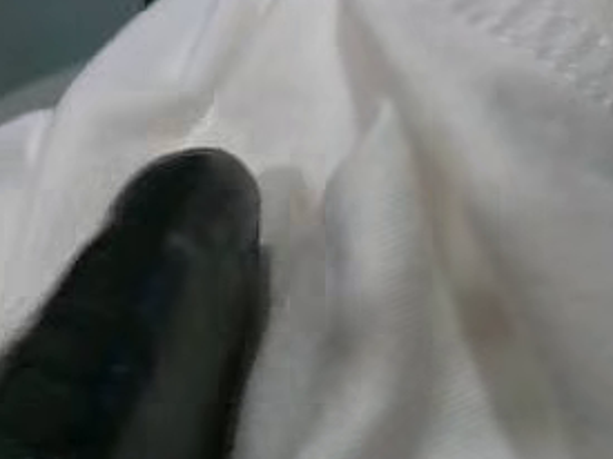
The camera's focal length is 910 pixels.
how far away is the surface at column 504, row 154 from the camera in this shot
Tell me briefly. The distance between the lens and the surface at column 504, row 154 is 0.091 m.
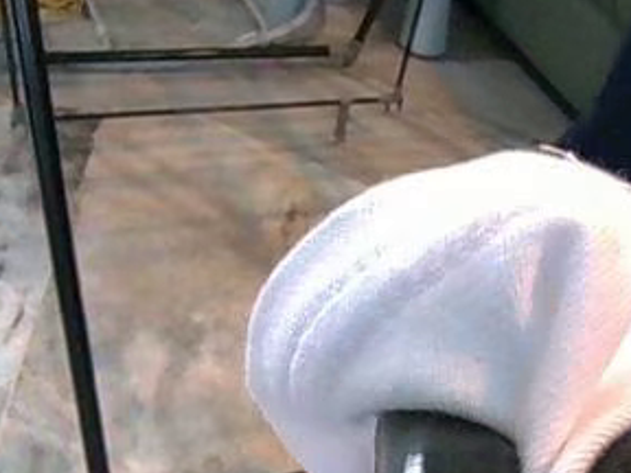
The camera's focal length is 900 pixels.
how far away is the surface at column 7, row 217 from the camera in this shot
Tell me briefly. The distance between the lens and the surface at column 7, row 217 is 1.119 m.
